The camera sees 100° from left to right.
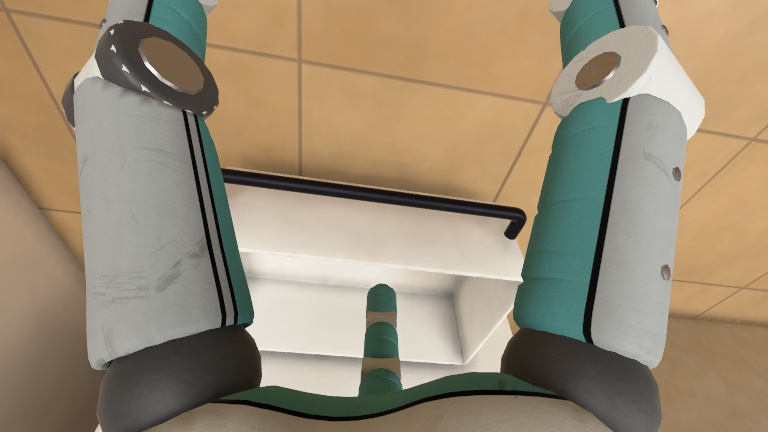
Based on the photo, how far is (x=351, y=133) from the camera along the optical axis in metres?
0.52

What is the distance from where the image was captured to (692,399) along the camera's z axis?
28.46 inches

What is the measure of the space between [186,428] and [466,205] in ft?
1.33

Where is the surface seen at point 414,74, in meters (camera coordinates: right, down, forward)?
(0.043, -0.198, 0.456)

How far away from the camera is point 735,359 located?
82.1 centimetres

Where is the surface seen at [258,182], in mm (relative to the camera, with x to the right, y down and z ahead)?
(-150, -40, 388)

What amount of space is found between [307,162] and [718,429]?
1000mm

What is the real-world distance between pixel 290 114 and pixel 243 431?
1.679 ft

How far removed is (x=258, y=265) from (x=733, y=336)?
123.2 cm

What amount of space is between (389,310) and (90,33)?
0.54 metres

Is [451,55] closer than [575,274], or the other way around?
[575,274]

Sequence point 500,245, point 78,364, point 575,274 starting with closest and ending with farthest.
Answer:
point 575,274 → point 500,245 → point 78,364

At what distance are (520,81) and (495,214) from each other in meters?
0.20

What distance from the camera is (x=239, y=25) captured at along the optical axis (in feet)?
1.36

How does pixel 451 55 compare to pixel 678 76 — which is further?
pixel 451 55

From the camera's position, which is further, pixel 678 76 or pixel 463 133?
pixel 463 133

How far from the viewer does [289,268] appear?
66.4 centimetres

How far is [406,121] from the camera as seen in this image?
19.88 inches

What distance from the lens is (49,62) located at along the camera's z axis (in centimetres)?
44.6

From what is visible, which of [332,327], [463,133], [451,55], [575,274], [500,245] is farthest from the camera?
[332,327]

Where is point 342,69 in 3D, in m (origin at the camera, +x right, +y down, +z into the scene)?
(-0.058, -0.203, 0.452)

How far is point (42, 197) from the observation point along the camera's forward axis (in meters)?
0.61

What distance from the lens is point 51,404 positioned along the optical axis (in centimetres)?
71.5
